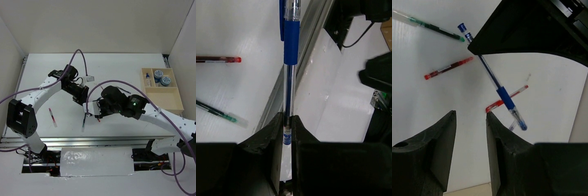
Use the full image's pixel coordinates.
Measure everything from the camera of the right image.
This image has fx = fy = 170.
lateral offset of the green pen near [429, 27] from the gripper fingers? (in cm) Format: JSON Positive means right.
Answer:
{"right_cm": -8.6}
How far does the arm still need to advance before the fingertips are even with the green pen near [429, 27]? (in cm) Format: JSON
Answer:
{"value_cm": 21.3}
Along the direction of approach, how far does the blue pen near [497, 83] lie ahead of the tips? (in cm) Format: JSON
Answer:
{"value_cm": 5.4}
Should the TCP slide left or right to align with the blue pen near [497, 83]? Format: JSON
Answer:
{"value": "right"}
